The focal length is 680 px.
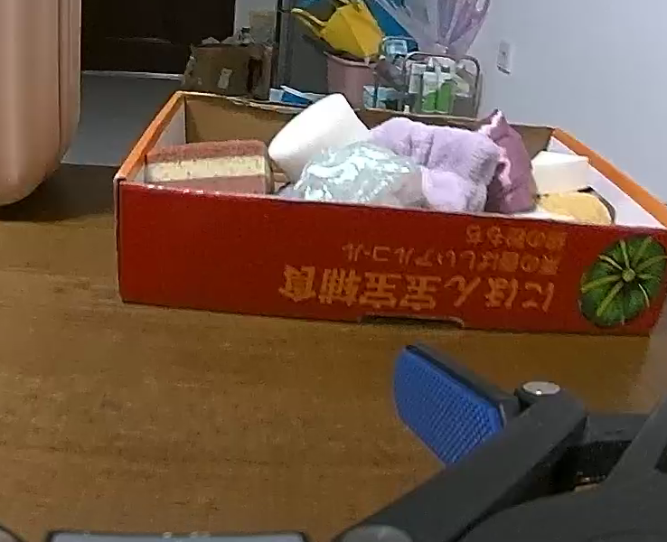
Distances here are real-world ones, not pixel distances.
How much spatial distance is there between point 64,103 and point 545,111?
4.508 feet

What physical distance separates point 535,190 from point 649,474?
0.371 meters

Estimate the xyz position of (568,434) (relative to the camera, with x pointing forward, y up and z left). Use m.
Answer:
(0.093, -0.024, -0.035)

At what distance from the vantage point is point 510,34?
1780 millimetres

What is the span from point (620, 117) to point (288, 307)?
1.127m

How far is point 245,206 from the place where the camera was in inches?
12.99

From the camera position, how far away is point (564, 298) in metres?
0.371

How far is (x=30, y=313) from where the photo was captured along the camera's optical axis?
329 mm

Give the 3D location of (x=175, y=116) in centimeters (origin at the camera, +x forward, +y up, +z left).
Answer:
(47.8, 11.4, 11.5)

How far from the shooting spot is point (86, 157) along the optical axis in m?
2.840

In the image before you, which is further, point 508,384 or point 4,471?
point 508,384

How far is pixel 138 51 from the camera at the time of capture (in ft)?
14.582

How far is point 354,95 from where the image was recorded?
8.554 feet

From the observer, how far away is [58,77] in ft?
1.382

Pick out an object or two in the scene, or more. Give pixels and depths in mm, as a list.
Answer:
- red box (385, 271): 353 mm
- table (51, 303): 341 mm

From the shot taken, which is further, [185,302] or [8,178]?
[8,178]

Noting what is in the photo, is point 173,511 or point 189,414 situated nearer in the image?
point 173,511

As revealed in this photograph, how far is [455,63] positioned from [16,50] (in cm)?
175.3
